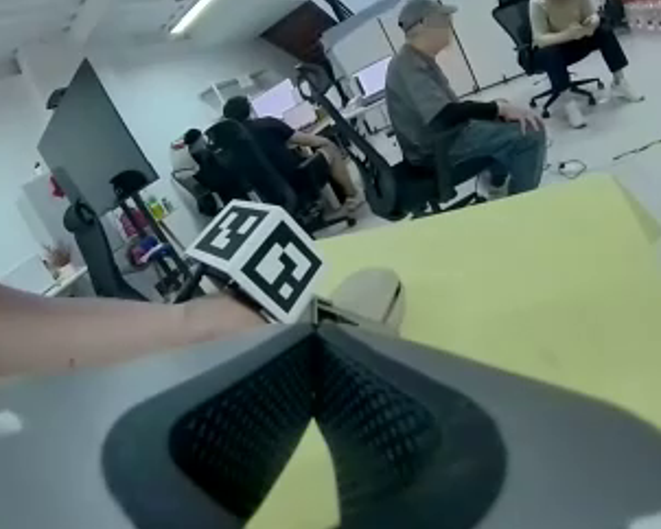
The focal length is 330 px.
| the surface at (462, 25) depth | 337 centimeters |
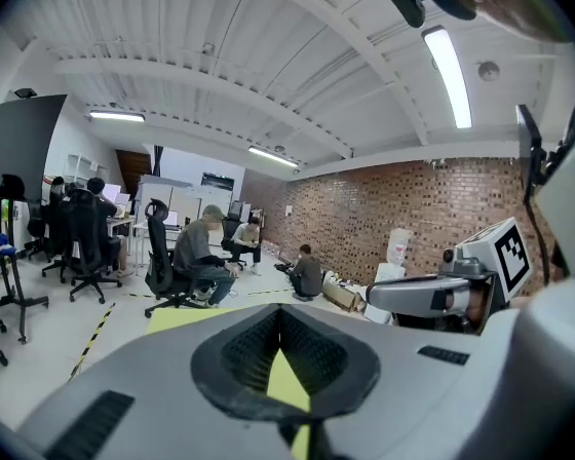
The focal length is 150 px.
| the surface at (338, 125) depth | 232 centimeters |
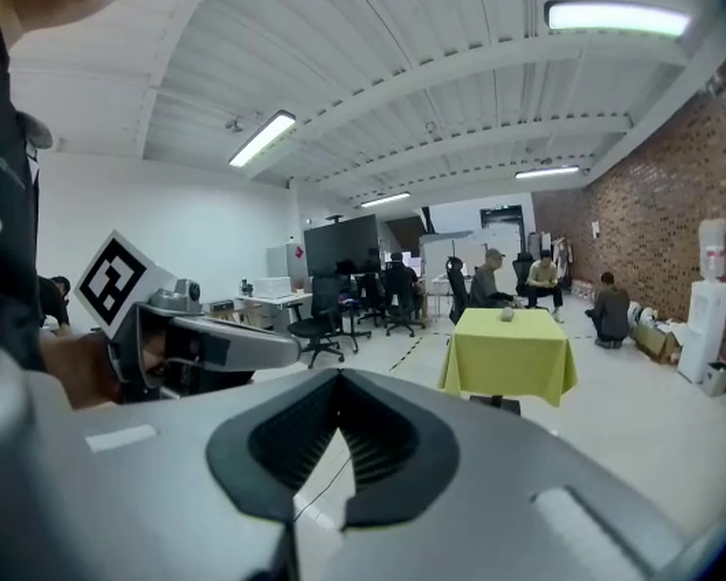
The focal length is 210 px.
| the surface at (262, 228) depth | 321 centimeters |
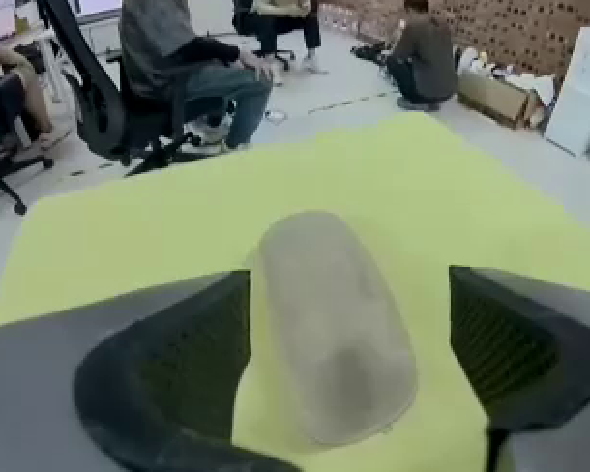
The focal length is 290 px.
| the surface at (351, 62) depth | 260 centimeters |
